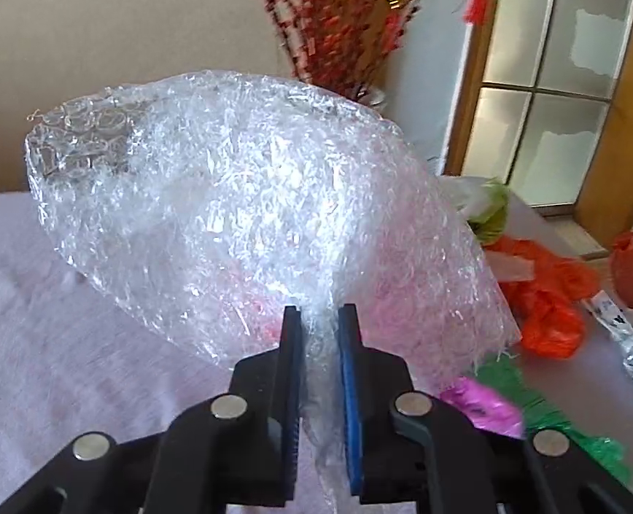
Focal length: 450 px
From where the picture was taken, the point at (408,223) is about 14 cm away.
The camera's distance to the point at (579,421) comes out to 25 cm.
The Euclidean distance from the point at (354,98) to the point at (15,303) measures 49 cm.
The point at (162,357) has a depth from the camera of 27 cm.
